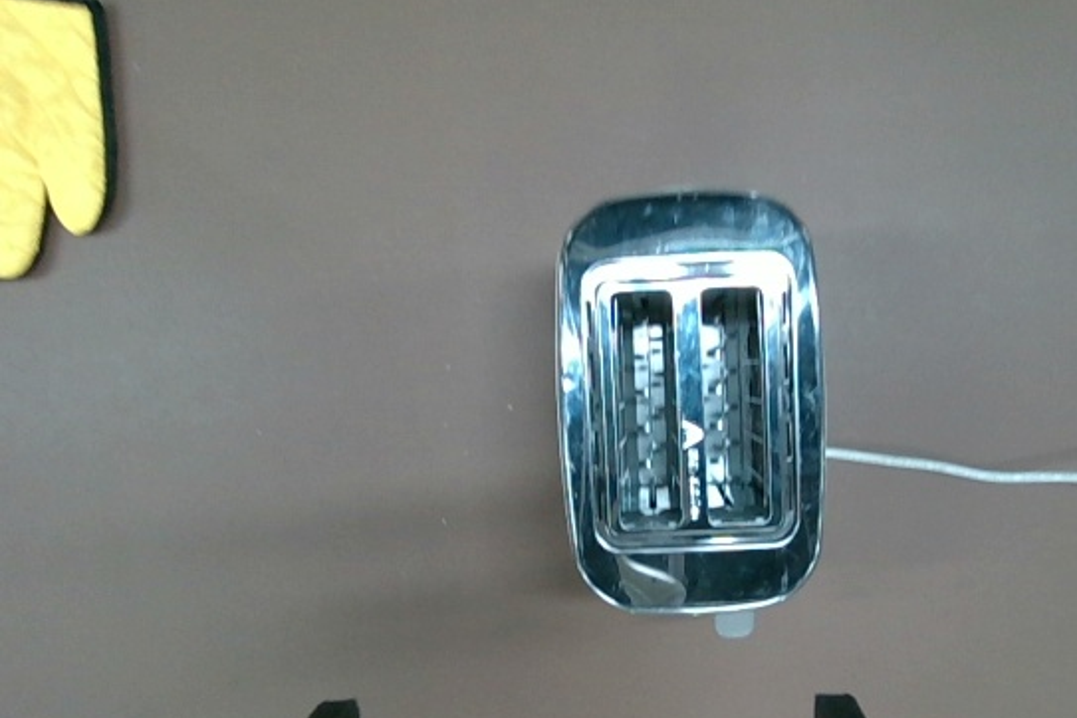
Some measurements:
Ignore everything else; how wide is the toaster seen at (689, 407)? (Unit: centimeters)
15.5 cm

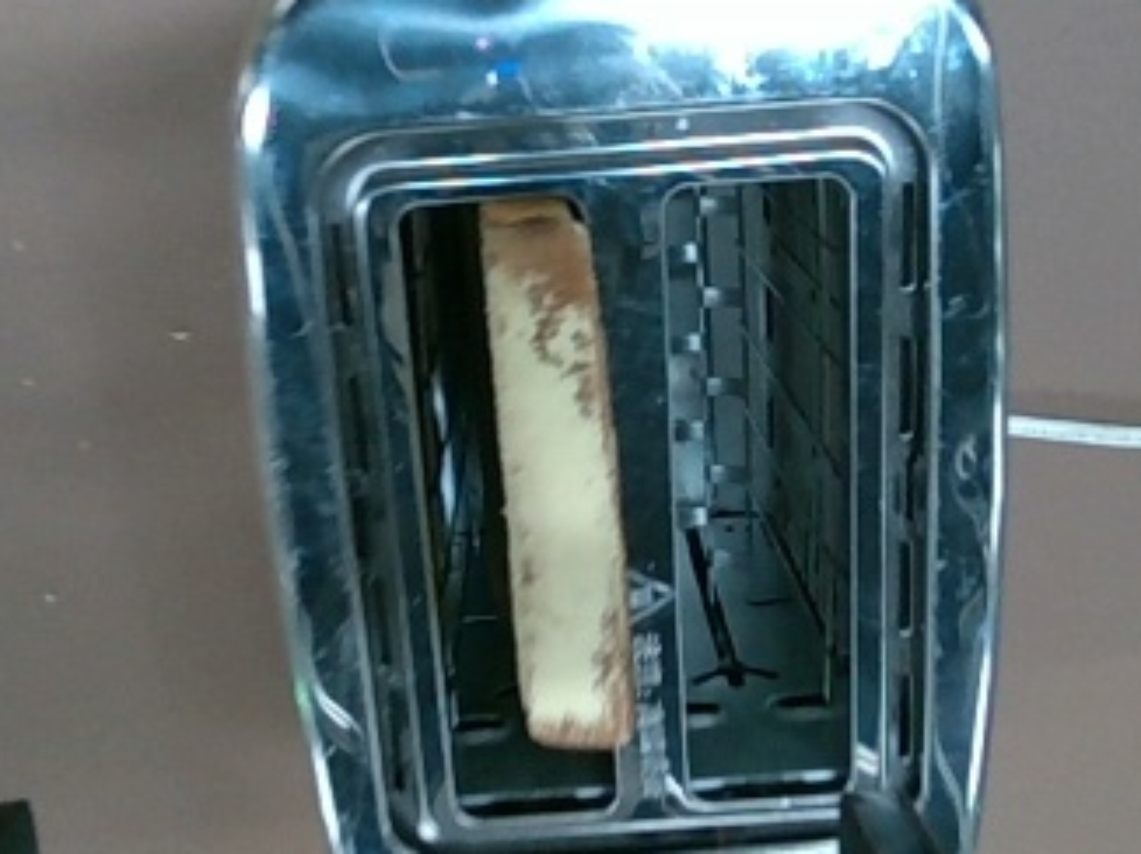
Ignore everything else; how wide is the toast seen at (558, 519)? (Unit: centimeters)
2.4 cm

